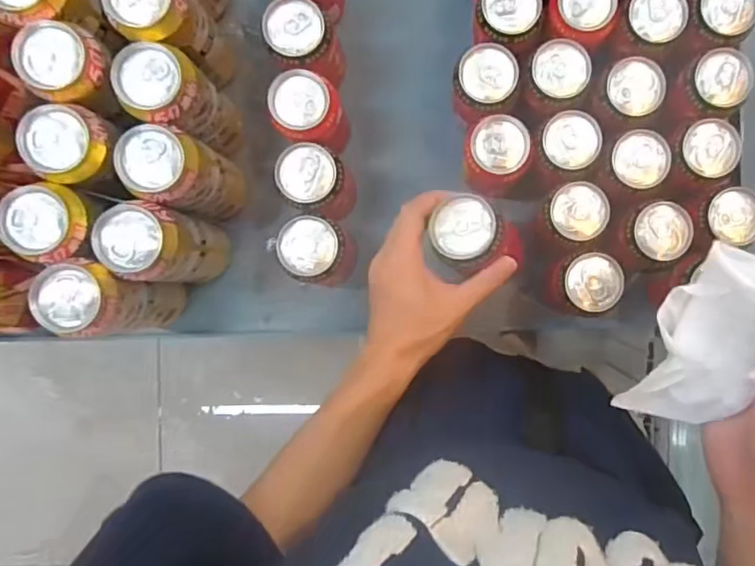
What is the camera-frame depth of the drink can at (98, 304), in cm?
54.8
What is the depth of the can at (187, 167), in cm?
55.6
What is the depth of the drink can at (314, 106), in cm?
59.8
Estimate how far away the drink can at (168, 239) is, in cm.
55.7
